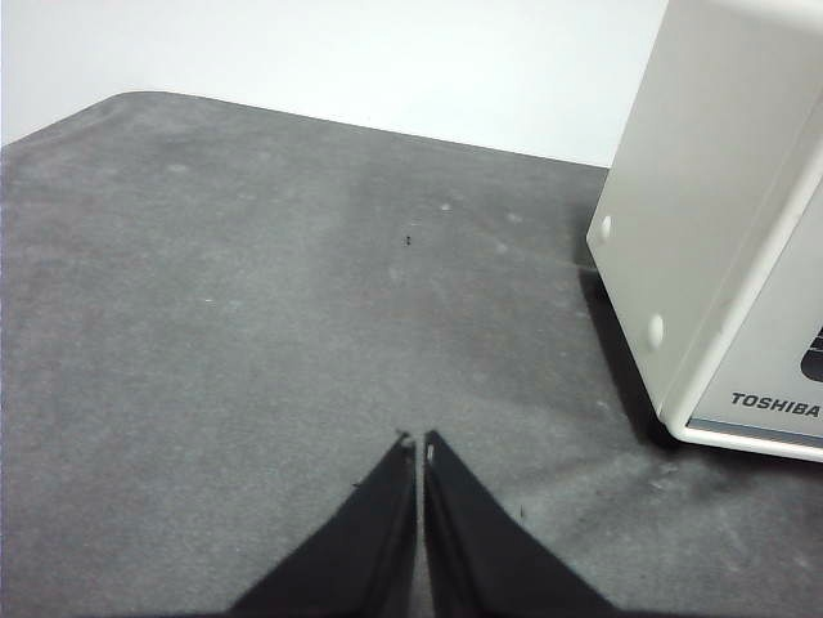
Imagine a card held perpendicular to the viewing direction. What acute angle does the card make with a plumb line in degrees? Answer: 33°
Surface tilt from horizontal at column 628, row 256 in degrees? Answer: 89°
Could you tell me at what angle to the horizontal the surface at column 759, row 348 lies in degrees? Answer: 88°
